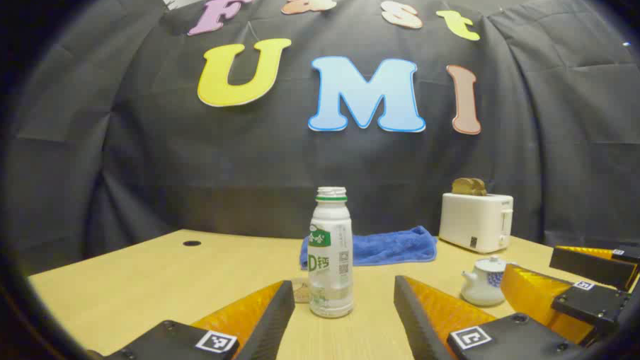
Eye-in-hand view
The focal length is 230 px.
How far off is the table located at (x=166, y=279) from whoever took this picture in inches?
Looks like 13.0 in.
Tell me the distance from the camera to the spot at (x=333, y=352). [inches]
Roughly 7.2 in.
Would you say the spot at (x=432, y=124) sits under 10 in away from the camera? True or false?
False.
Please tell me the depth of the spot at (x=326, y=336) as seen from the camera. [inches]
I'd estimate 8.5 in.
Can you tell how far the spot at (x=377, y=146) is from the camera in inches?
26.1 in from the camera.
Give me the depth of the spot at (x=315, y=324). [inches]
Somewhere near 9.6 in.
